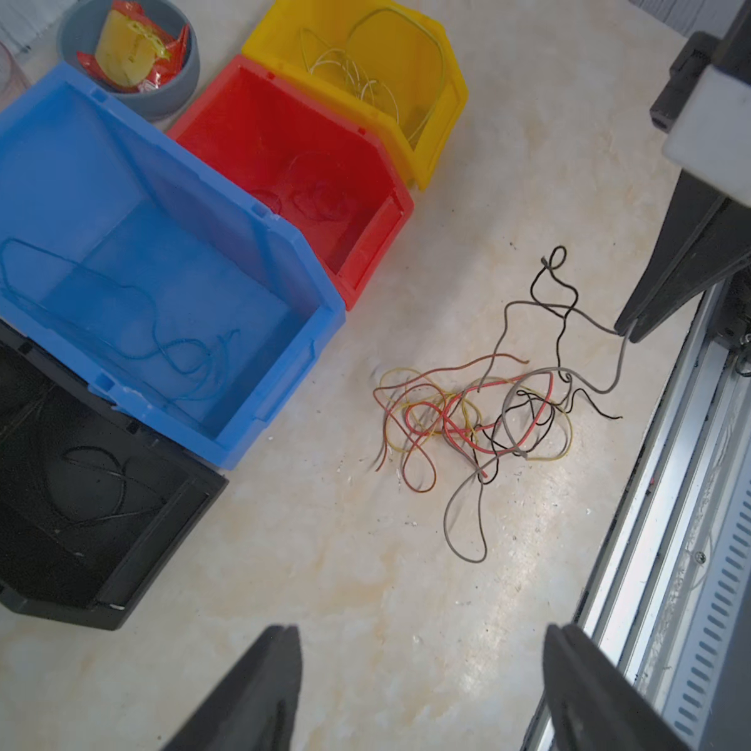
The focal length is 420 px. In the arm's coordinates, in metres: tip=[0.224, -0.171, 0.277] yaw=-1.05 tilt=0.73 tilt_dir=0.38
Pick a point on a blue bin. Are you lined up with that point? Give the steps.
Blue bin: pixel (296, 266)
Spot straight below the gripper: (371, 548)
Gap right in the picture ≈ -0.060 m
Gap up in the picture ≈ 0.187 m
Picture right, in the arm's axes = (cos(yaw), sin(yaw)) = (cos(-1.05), sin(-1.05)) = (0.498, -0.867)
Picture up, in the arm's axes = (-sin(yaw), cos(yaw)) = (0.867, 0.498)
Move = gap right × picture right + gap up × picture up = -0.060 × (0.498, -0.867) + 0.187 × (0.867, 0.498) = (0.132, 0.145) m
Target = tip + move = (0.224, -0.171) + (0.132, 0.145) = (0.356, -0.026) m
Length of the move = √(0.132² + 0.145²) = 0.196 m
Lined up (within 0.02 m)? 0.196 ≥ 0.02, so no
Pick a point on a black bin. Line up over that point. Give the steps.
Black bin: pixel (156, 560)
Spot straight below the gripper: (371, 548)
Gap right in the picture ≈ -0.156 m
Gap up in the picture ≈ -0.003 m
Picture right, in the arm's axes = (cos(yaw), sin(yaw)) = (cos(-1.05), sin(-1.05)) = (0.498, -0.867)
Picture up, in the arm's axes = (-sin(yaw), cos(yaw)) = (0.867, 0.498)
Move = gap right × picture right + gap up × picture up = -0.156 × (0.498, -0.867) + (-0.003) × (0.867, 0.498) = (-0.080, 0.134) m
Target = tip + move = (0.224, -0.171) + (-0.080, 0.134) = (0.144, -0.037) m
Length of the move = √((-0.080)² + 0.134²) = 0.156 m
Lined up before the move (within 0.02 m)? 0.156 ≥ 0.02, so no
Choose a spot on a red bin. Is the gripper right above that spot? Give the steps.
Red bin: pixel (382, 194)
Spot straight below the gripper: (371, 548)
Gap right in the picture ≈ 0.004 m
Gap up in the picture ≈ 0.292 m
Picture right, in the arm's axes = (cos(yaw), sin(yaw)) = (cos(-1.05), sin(-1.05)) = (0.498, -0.867)
Picture up, in the arm's axes = (-sin(yaw), cos(yaw)) = (0.867, 0.498)
Move = gap right × picture right + gap up × picture up = 0.004 × (0.498, -0.867) + 0.292 × (0.867, 0.498) = (0.255, 0.142) m
Target = tip + move = (0.224, -0.171) + (0.255, 0.142) = (0.479, -0.029) m
Length of the move = √(0.255² + 0.142²) = 0.292 m
Lined up (within 0.02 m)? 0.292 ≥ 0.02, so no
